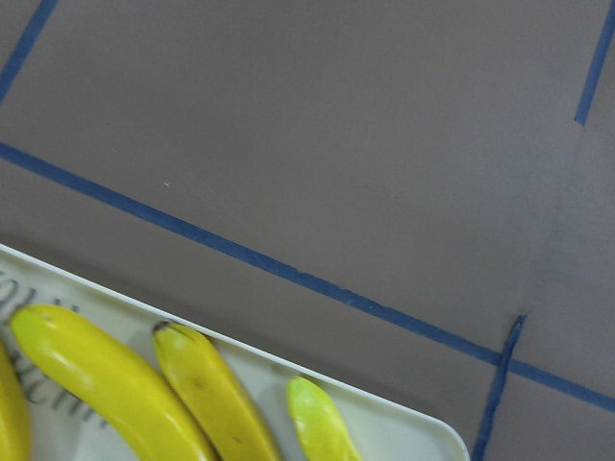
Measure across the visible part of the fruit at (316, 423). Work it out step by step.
True size: about 2.9 cm
Endpoints: (297, 433), (338, 413)
Apparent size = sqrt((338 - 297)^2 + (433 - 413)^2) = 46 px
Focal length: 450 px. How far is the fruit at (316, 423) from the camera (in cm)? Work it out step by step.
Depth = focal length * true size / apparent size = 450 * 2.9 / 46 = 28.4 cm
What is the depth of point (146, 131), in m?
0.32
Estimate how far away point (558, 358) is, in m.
0.34
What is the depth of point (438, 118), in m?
0.35
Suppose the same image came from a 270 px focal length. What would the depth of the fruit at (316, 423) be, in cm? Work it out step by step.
Depth = focal length * true size / apparent size = 270 * 2.9 / 46 = 17.0 cm
